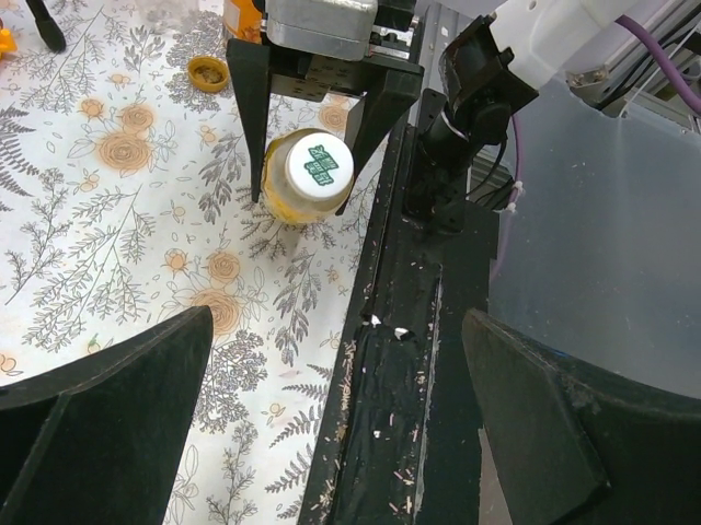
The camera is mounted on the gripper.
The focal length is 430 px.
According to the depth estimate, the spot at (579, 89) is 26.0 inches from the camera.
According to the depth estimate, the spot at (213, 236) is 14.8 inches from the camera.
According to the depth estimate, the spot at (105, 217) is 13.9 inches from the camera.
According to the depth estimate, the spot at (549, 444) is 3.5 inches from the camera.
